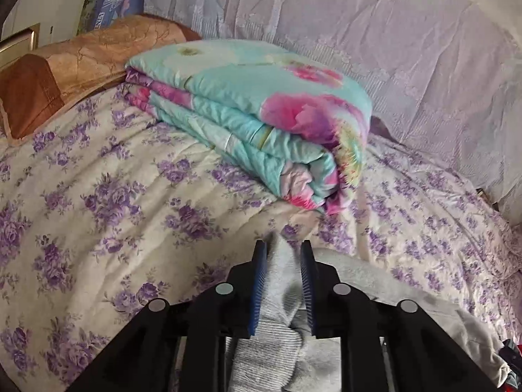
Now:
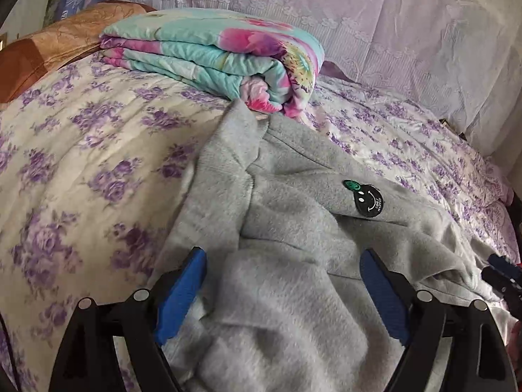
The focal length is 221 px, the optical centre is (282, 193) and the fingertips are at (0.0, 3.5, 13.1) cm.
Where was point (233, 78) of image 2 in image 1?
[274, 163]
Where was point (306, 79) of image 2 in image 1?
[356, 177]
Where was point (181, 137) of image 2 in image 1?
[211, 255]
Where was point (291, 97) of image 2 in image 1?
[336, 192]
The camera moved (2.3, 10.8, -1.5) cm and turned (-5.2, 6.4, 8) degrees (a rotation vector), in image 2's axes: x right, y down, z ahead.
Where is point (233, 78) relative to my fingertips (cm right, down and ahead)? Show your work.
Match in image 1: (274, 163)
Lens distortion: too large to triangulate
Estimated depth ≈ 28.3 cm
Right of the camera ≈ -7.1 cm
Down from the camera ≈ -16.6 cm
From the fingertips = (right, down, depth) - fingertips = (-7.1, -16.6, 28.3) - (0.0, 3.5, 13.1) = (-7.1, -20.1, 15.2) cm
Between the fingers? no
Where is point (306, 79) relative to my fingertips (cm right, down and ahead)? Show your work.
Match in image 1: (356, 177)
Lens distortion: too large to triangulate
Estimated depth ≈ 28.7 cm
Right of the camera ≈ 3.4 cm
Down from the camera ≈ -16.4 cm
From the fingertips = (right, down, depth) - fingertips = (3.4, -16.4, 28.7) - (0.0, 3.5, 13.1) = (3.4, -19.9, 15.6) cm
Between the fingers? no
